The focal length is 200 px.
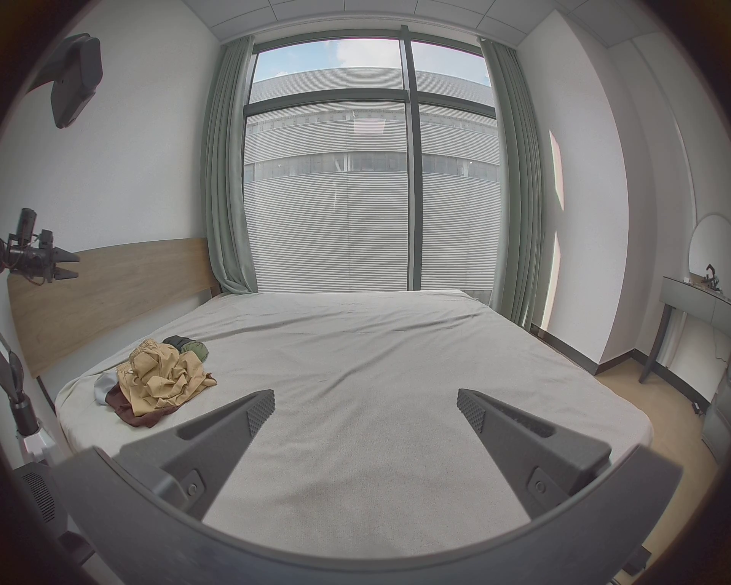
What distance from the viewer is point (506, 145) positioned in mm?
1131

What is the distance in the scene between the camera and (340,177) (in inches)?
55.68

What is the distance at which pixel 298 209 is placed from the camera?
145.9 centimetres

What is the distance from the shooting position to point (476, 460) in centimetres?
26.6

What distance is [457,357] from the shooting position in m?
0.619

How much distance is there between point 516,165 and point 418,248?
3.576 feet

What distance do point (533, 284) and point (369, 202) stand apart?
5.093ft

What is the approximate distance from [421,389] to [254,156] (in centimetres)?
195.8

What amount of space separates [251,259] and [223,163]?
0.796 meters

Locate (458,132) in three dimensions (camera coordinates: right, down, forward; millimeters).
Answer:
(773, -1323, 1250)

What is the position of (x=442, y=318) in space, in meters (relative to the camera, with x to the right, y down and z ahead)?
(0.385, 0.129, 0.940)

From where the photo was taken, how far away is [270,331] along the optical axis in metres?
0.823

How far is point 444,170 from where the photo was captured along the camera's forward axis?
1.318 metres

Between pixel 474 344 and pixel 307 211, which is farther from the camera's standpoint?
pixel 307 211

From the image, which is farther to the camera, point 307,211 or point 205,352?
point 307,211

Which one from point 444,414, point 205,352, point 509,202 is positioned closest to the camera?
point 444,414

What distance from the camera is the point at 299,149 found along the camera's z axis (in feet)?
4.371

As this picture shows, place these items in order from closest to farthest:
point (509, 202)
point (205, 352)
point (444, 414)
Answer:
point (444, 414), point (205, 352), point (509, 202)

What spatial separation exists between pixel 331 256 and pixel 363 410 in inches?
51.07

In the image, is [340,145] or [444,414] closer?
[444,414]

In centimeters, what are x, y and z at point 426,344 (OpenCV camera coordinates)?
(23.2, 19.4, 71.9)

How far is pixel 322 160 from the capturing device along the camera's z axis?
4.495ft

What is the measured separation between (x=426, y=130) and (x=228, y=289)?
2.010m
